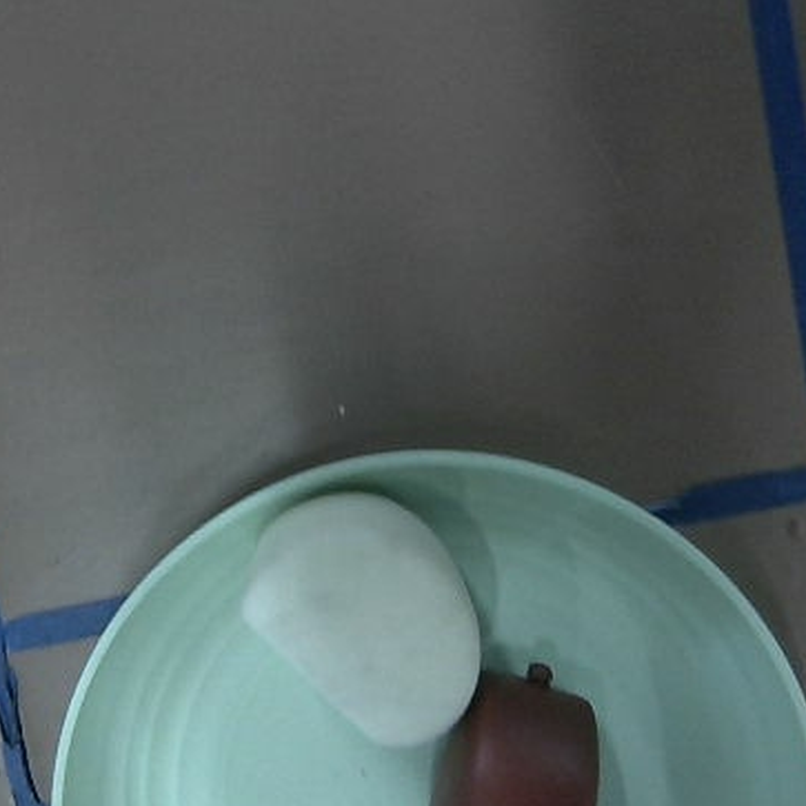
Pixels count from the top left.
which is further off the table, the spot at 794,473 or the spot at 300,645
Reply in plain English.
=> It's the spot at 300,645.
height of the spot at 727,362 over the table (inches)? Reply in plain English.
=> It's 0.0 inches up.
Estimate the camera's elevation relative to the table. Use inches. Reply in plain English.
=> It's 10.8 inches up.
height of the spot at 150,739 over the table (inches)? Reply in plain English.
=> Its height is 0.6 inches.
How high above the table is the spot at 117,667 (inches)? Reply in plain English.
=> It's 1.1 inches up.
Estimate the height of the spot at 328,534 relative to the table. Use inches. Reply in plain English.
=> Its height is 1.4 inches.
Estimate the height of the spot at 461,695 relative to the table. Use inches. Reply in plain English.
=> Its height is 1.6 inches.
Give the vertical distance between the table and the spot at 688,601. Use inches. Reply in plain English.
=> Its height is 0.8 inches.
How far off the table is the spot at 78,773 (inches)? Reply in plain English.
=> It's 1.1 inches up.
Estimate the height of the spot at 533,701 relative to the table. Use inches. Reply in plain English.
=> It's 1.3 inches up.
